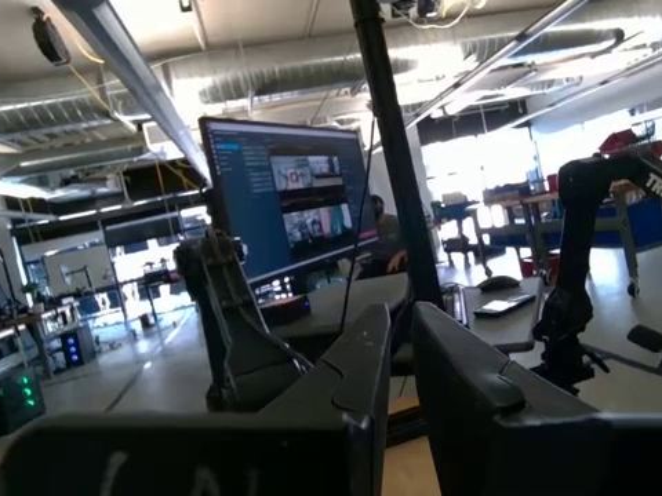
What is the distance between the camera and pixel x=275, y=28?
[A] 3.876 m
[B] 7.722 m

A

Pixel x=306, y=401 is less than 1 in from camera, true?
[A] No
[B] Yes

A

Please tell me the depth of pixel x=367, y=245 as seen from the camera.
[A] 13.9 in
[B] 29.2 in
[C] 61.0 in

C

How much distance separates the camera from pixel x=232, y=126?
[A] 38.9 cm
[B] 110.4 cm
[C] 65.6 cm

B

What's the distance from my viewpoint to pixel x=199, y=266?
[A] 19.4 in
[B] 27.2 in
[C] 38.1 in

A

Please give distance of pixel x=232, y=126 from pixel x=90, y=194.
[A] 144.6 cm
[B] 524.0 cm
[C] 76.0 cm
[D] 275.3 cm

B

